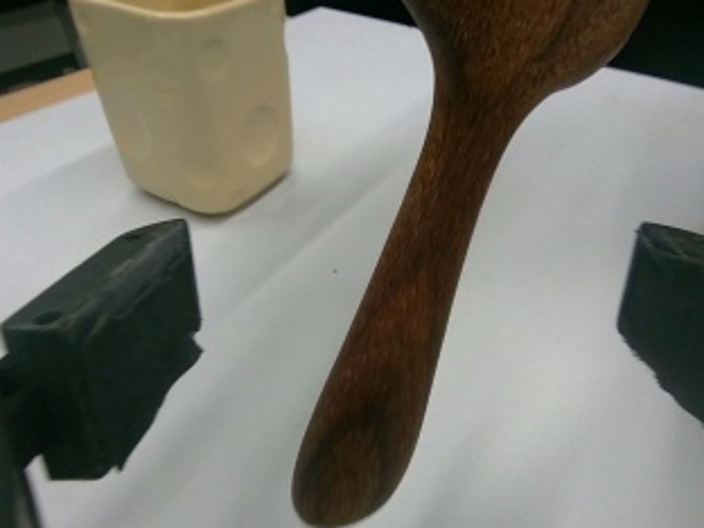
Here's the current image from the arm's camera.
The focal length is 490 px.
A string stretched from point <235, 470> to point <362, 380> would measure 11.4 cm.
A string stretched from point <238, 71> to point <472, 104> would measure 18.5 cm.
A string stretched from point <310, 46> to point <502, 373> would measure 41.6 cm.
